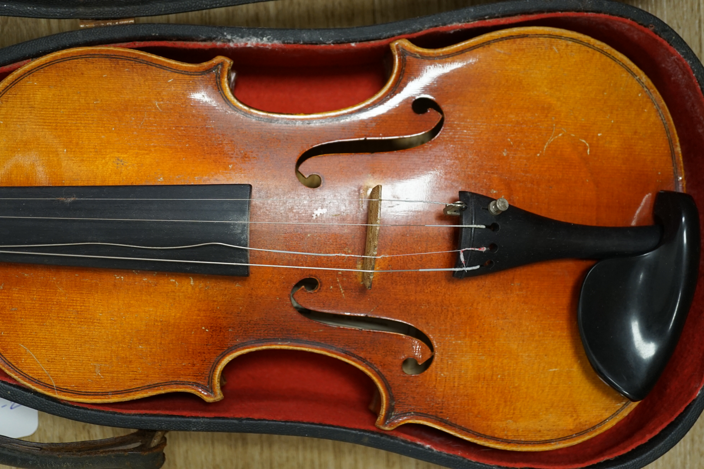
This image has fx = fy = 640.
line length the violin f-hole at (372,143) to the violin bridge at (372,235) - 4.6 centimeters
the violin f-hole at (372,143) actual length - 7.4 centimeters
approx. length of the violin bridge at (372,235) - 4.5 centimeters
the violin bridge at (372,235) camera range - 28.1 centimeters
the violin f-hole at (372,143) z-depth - 29.6 centimeters
